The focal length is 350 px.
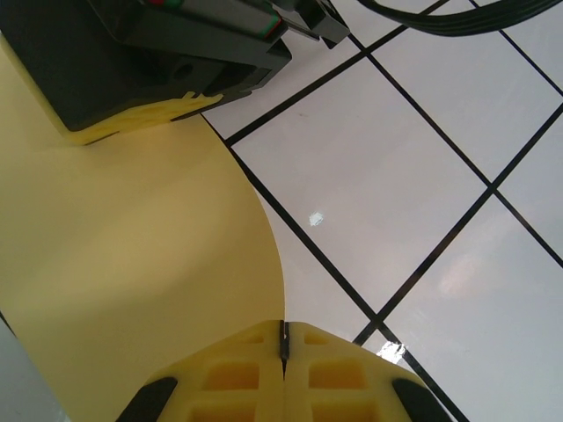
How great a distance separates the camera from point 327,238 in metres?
0.152

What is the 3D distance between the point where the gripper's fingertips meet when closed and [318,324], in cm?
5.0

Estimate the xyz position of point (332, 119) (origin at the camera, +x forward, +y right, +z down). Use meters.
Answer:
(0.172, 0.026, -0.046)

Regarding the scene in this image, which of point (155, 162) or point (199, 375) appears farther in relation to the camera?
point (155, 162)

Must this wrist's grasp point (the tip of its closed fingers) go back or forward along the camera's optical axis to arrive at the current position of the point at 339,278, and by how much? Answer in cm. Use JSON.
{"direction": "forward", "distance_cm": 5.5}

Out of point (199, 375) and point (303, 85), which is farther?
point (303, 85)

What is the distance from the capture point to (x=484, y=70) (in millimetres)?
210

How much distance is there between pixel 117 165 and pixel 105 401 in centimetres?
8.7

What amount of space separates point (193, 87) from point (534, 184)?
0.628 ft

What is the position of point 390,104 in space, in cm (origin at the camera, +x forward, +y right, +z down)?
(18.3, 5.8, -5.8)

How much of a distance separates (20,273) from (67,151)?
5.0cm

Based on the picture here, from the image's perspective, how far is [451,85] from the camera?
19.9 cm

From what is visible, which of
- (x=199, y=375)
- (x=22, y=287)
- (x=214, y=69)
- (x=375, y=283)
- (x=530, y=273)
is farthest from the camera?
(x=530, y=273)

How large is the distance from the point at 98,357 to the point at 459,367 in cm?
14.5

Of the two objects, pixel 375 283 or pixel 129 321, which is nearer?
pixel 129 321

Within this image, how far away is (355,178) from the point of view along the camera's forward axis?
16.5 centimetres

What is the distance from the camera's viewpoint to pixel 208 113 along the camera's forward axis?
6.13 inches

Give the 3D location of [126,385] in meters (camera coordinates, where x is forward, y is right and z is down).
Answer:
(0.119, -0.053, 0.060)

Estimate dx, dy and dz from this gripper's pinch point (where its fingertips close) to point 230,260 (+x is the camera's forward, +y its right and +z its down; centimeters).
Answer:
(4.7, -2.1, -1.5)

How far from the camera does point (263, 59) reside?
0.325ft

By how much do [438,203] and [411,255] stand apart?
0.108ft

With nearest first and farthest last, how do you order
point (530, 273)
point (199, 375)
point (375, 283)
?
point (199, 375), point (375, 283), point (530, 273)

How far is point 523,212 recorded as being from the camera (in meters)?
0.184

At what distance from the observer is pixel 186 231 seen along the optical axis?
0.460 feet

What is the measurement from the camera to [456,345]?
0.152 m

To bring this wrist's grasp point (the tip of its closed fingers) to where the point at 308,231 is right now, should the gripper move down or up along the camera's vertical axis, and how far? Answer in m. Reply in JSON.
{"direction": "up", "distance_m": 0.026}

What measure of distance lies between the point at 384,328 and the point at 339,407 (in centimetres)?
9.6
